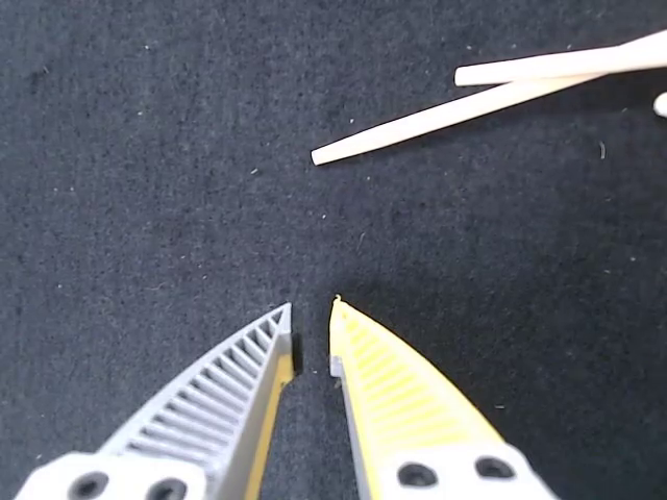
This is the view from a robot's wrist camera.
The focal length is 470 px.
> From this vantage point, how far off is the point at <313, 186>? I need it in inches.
around 5.3in
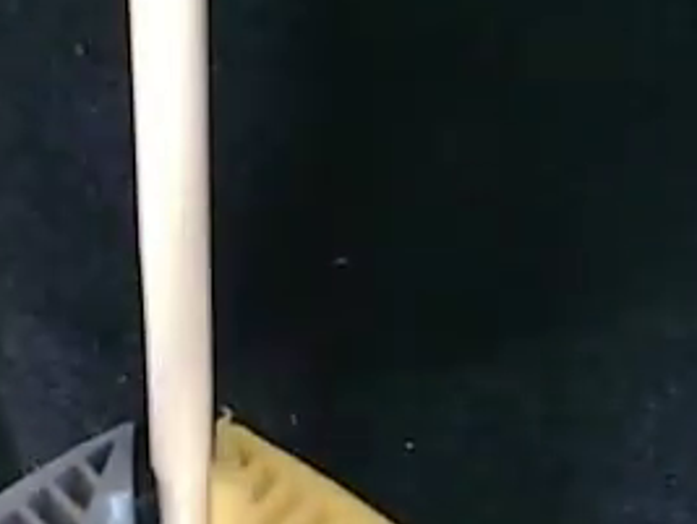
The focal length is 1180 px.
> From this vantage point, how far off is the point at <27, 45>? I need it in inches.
around 4.6in
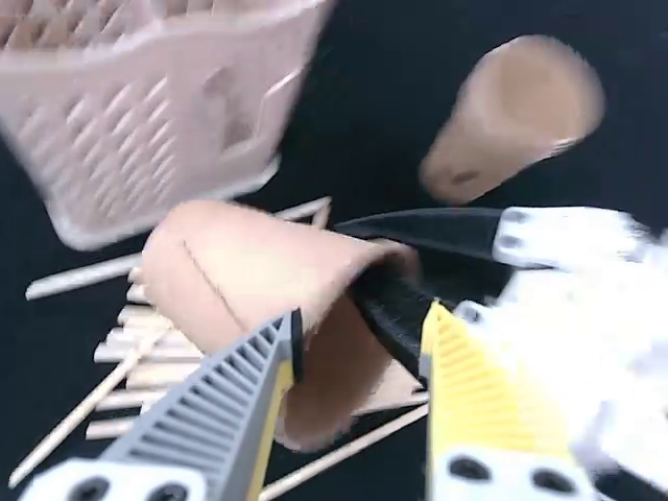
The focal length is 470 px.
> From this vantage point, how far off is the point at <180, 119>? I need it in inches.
around 9.0in
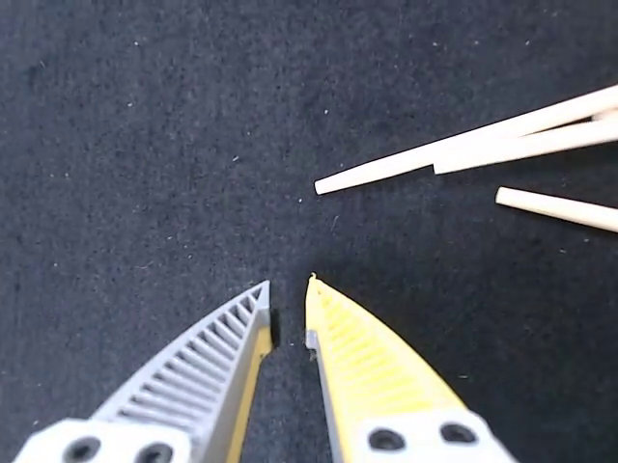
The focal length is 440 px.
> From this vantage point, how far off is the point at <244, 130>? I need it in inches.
around 5.4in
